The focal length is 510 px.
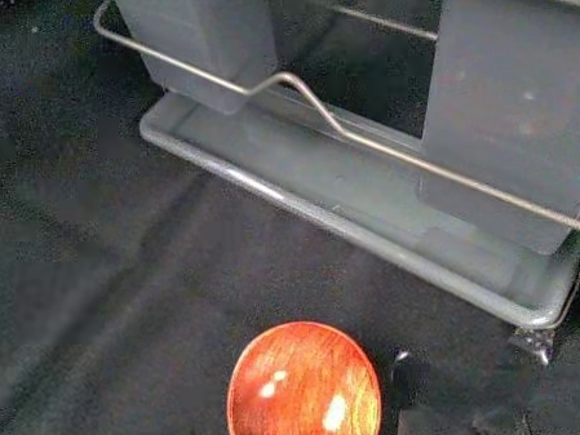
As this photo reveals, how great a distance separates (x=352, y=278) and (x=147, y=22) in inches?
5.97

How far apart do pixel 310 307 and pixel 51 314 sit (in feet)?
0.45

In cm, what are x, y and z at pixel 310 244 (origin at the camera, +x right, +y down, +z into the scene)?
(1.0, 1.4, 26.2)

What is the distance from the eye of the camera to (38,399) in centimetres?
24.2

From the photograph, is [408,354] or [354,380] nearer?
[354,380]

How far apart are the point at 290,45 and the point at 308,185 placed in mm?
109

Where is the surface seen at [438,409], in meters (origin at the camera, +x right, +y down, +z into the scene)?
(0.065, 0.085, 0.222)

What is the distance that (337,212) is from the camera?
0.861 feet

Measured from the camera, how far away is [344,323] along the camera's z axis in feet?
0.80

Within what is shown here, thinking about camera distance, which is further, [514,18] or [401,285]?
[401,285]

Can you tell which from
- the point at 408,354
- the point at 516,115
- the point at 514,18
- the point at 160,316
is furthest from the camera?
the point at 160,316

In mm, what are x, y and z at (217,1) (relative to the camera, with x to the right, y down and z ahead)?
(-29, -86, 206)

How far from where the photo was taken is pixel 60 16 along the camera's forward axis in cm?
36.7

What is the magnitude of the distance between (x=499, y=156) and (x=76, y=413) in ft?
0.71

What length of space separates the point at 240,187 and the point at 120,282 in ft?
0.27

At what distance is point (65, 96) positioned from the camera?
32.8 cm

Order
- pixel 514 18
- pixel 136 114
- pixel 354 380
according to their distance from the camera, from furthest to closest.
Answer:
pixel 136 114 → pixel 354 380 → pixel 514 18

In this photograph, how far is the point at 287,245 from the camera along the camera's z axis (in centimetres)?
26.3

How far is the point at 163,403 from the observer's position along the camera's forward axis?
0.774 ft

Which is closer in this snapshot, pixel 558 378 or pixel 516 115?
pixel 516 115

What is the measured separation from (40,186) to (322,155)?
0.17m

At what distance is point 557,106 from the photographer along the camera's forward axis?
0.473 ft

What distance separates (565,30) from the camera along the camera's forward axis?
12.6 cm
